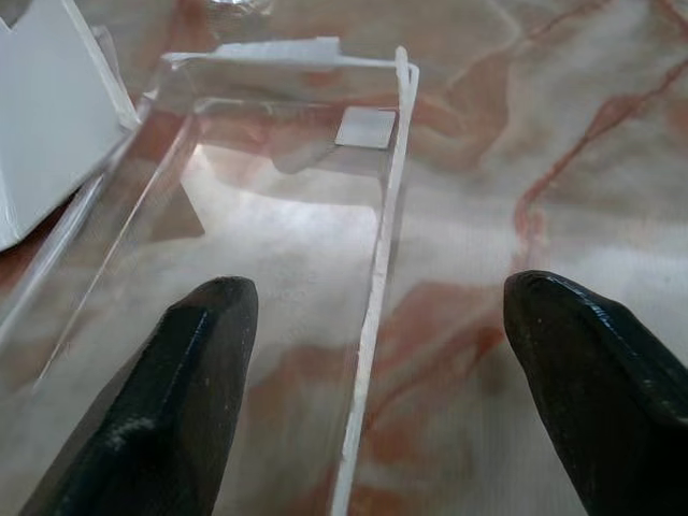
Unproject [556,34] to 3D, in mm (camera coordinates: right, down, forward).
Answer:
(91, -97, 188)

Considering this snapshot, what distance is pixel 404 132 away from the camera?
16.2cm

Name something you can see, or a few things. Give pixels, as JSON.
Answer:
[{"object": "clear plastic tray", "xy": [290, 247]}]

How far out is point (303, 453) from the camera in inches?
4.13

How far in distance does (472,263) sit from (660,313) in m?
0.050

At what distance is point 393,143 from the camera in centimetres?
15.9

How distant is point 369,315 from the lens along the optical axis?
0.123m

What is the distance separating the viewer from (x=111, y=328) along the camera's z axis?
0.128m

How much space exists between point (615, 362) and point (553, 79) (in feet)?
0.477

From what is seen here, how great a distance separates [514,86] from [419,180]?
0.206ft

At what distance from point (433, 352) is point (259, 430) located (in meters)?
0.049

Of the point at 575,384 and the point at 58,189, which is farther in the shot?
the point at 58,189

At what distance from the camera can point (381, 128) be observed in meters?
0.164

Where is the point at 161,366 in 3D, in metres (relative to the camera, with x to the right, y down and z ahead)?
(-0.026, 0.015, 0.062)

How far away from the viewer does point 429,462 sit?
0.102 metres

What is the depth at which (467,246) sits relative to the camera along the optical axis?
0.133 m

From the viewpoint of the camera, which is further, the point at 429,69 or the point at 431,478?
the point at 429,69
